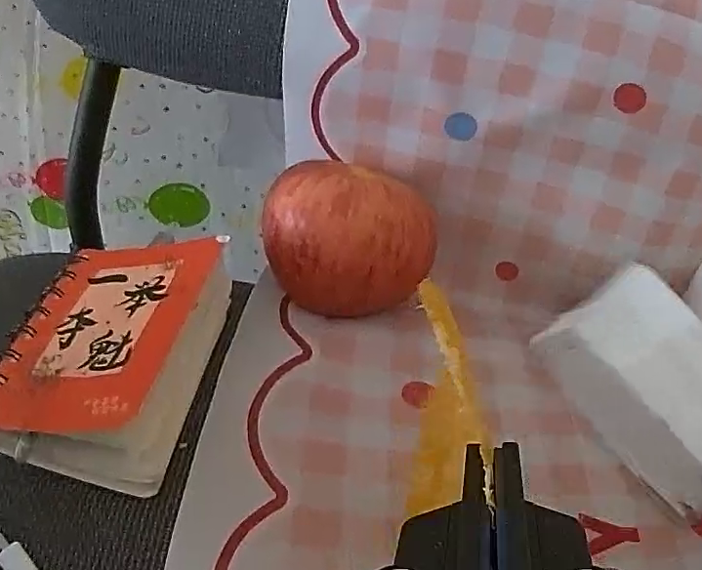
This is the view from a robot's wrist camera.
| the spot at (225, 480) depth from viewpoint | 19.6 cm |
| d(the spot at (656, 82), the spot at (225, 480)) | 24.1 cm |
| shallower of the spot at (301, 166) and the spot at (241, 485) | the spot at (241, 485) |
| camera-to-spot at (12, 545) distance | 15.4 cm |
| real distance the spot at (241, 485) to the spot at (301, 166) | 14.0 cm |
